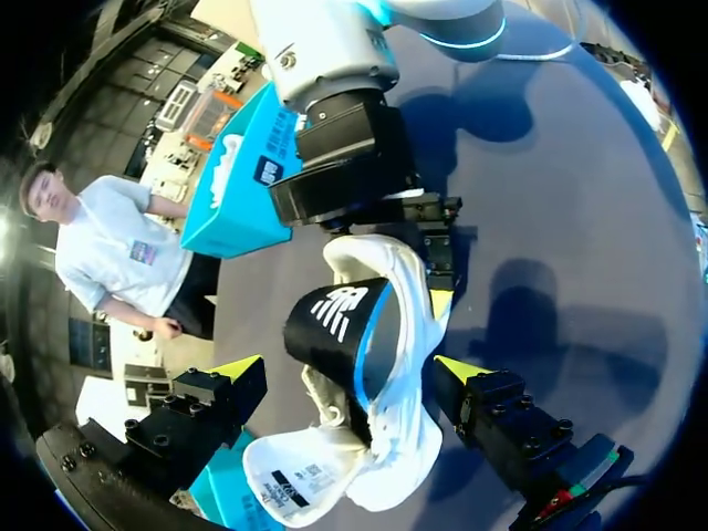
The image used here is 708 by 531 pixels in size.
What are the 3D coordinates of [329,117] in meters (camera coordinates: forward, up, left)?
(0.132, 0.103, 0.015)

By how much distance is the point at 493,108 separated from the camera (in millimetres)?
210

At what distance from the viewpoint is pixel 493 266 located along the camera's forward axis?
0.196 meters

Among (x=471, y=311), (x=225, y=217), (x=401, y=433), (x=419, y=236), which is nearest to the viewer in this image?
(x=401, y=433)

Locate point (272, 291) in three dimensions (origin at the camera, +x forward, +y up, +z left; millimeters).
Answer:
(403, -36, 141)

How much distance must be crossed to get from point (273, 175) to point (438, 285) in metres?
0.338

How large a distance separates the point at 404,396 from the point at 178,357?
16.606 feet

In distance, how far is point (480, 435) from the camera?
0.169ft

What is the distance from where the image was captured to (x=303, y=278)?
0.357 metres

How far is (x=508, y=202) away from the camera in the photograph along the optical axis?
19.4 cm

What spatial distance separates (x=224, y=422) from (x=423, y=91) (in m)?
0.445

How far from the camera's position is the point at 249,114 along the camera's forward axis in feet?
1.571

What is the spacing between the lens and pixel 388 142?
0.436ft

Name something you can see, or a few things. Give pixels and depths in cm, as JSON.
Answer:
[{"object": "white shoe", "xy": [388, 443], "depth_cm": 12.3}]

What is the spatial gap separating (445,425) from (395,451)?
0.085 metres

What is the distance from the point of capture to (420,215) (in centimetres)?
14.8

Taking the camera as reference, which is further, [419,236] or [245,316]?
[245,316]

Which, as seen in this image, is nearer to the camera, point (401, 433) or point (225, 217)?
point (401, 433)
